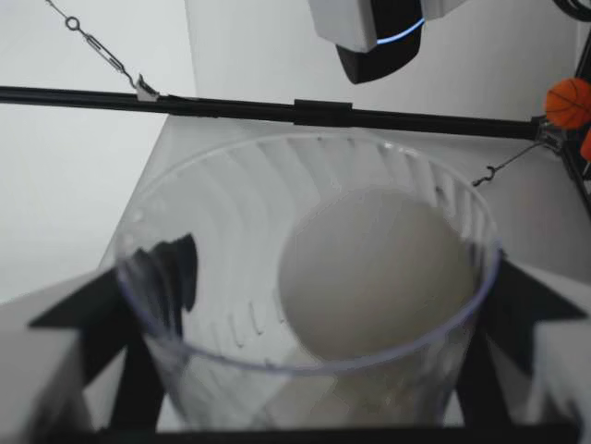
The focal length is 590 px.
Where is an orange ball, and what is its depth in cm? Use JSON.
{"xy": [569, 96], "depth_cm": 75.5}
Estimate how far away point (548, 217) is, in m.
0.714
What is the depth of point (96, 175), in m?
0.934
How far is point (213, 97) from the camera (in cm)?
87.9
